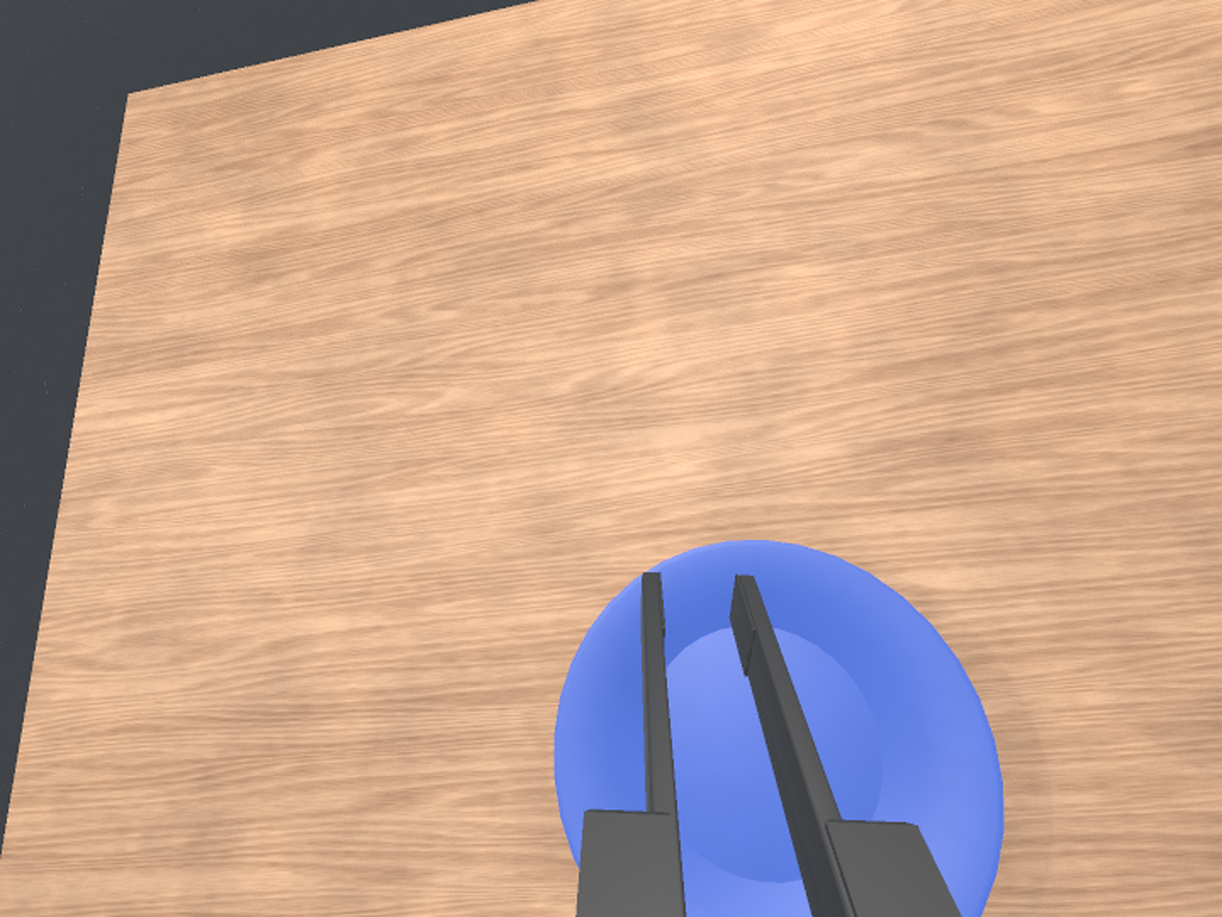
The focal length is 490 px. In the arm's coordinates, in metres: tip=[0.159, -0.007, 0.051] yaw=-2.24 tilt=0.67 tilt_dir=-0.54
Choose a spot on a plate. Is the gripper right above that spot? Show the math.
Plate: at (852, 697)
Spot straight below the gripper: (686, 585)
Error right in the picture: about 0.081 m
Error up in the picture: about -0.052 m
Picture right, in the arm's axes = (cos(yaw), sin(yaw)) = (cos(-2.24), sin(-2.24)) = (-0.620, -0.784)
Picture up, in the arm's axes = (-sin(yaw), cos(yaw)) = (0.784, -0.620)
Move = error right * picture right + error up * picture up = 0.081 * (-0.620, -0.784) + (-0.052) * (0.784, -0.620) = (-0.091, -0.031) m
Goal = tip + move = (0.159, -0.007) + (-0.091, -0.031) = (0.068, -0.038) m
Distance to move = sqrt((-0.091)^2 + (-0.031)^2) = 0.096 m
Lined up (within 0.02 m)? 0.096 >= 0.02, so no
